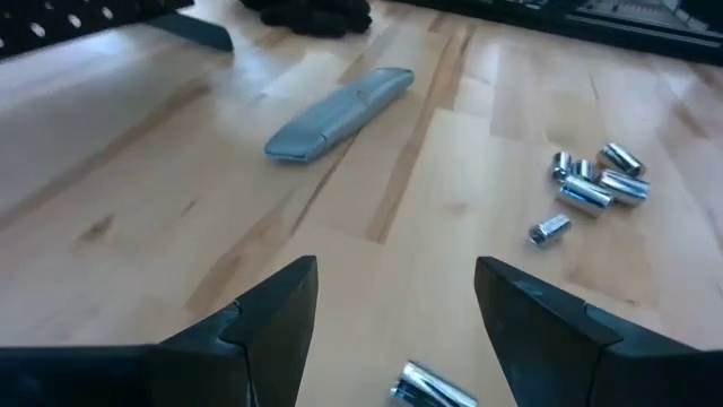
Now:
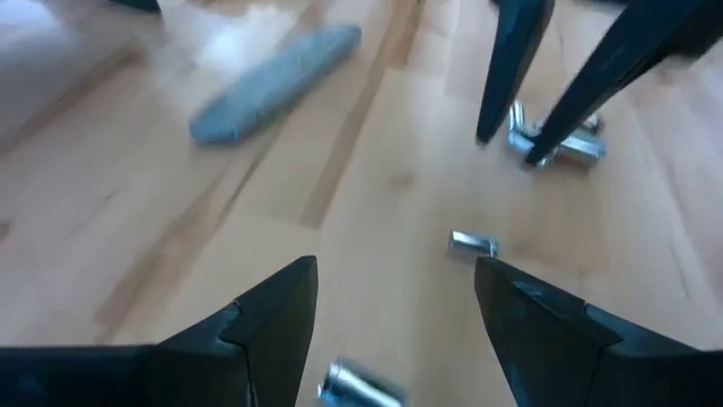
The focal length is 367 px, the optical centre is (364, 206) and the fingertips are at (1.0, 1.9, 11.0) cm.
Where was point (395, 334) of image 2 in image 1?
[459, 343]
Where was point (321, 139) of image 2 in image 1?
[380, 166]
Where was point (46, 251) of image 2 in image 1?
[141, 245]
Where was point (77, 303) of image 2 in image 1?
[170, 291]
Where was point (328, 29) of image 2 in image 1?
[383, 70]
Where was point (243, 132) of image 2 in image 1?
[312, 154]
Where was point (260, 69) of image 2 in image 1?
[324, 101]
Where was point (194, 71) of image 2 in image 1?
[265, 101]
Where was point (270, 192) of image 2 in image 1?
[337, 209]
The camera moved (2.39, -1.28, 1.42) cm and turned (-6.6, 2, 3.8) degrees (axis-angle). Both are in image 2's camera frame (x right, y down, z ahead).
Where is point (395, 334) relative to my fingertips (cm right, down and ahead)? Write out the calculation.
In image 1: (459, 343)
Lens distortion: small
Corrected for the turn = (459, 343) rotated by (6.6, -2, -3.8) degrees = (450, 290)
Disparity in x = 450 - 395 = 55 px
Pixels from centre = 450 - 364 = 86 px
Depth = (focal length × move right - pixels from centre × move ahead) / disparity = (367 × 2.39 - 86 × 1.42) / 55 = (877.13 - 122.12) / 55 = 755.01 / 55 = 13.7 cm
Right of the camera = (x - centre x) × depth / focal length = (395 - 364) × 13.7 / 367 = 1.2 cm
Down from the camera = (y - centre y) × depth / focal length = (334 - 206) × 13.7 / 367 = 4.8 cm
Offset = (right, down, depth) - fingertips = (1.2, 4.8, 13.7) - (1.0, 1.9, 11.0) = (0.2, 2.9, 2.7) cm
Between the fingers? no
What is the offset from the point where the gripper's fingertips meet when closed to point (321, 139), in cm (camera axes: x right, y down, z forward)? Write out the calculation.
In image 1: (380, 166)
Lens distortion: small
Corrected for the turn = (380, 166) rotated by (6.6, -2, -3.8) degrees = (363, 122)
Disparity in x = 363 - 321 = 42 px
Pixels from centre = 363 - 364 = -1 px
Depth = (focal length × move right - pixels from centre × move ahead) / disparity = (367 × 2.39 - (-1) × 1.42) / 42 = (877.13 - (-1.42)) / 42 = 878.55 / 42 = 20.9 cm
Right of the camera = (x - centre x) × depth / focal length = (321 - 364) × 20.9 / 367 = -2.4 cm
Down from the camera = (y - centre y) × depth / focal length = (139 - 206) × 20.9 / 367 = -3.8 cm
Offset = (right, down, depth) - fingertips = (-2.4, -3.8, 20.9) - (1.0, 1.9, 11.0) = (-3.4, -5.7, 9.9) cm
Between the fingers? no
